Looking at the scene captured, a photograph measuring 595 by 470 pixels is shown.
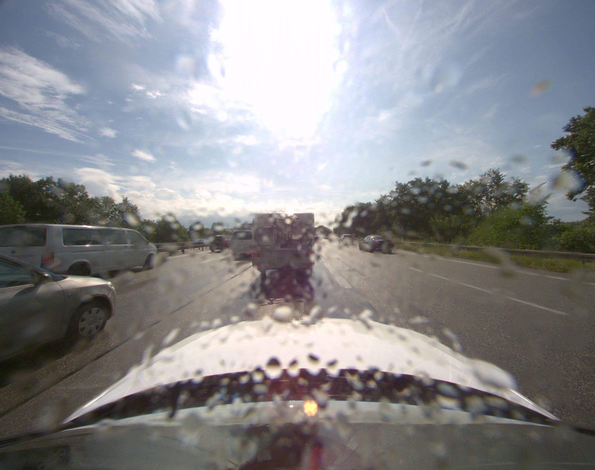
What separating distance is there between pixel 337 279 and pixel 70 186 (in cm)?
5093

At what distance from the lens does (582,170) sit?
45.9 feet

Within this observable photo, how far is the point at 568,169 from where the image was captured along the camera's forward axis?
575 inches

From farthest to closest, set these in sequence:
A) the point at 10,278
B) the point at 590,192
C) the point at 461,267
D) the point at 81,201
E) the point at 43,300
the point at 81,201, the point at 590,192, the point at 461,267, the point at 43,300, the point at 10,278

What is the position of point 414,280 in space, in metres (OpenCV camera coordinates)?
(3.70, 1.51, 7.30)

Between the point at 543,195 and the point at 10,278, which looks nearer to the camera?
the point at 10,278

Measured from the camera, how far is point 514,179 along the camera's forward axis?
28.7 metres

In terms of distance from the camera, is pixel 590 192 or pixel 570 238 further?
pixel 590 192

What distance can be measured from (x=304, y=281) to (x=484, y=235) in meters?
16.8

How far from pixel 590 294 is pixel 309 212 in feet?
24.5

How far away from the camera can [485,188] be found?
27.7 meters

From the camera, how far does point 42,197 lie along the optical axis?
31557mm

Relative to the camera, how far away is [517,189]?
2827 centimetres

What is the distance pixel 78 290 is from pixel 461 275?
10122mm

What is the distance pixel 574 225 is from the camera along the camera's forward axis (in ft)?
40.4

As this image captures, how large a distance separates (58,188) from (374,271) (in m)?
50.6

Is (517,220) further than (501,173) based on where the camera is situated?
No

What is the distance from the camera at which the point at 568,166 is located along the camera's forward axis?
575 inches

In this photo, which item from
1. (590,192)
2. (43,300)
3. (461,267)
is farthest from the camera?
(590,192)

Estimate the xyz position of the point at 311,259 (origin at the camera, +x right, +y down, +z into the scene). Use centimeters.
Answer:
(34, 86, 748)

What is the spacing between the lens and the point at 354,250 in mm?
21141

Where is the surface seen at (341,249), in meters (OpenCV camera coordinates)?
(4.31, 1.65, 24.17)

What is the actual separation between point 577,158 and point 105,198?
6408 cm
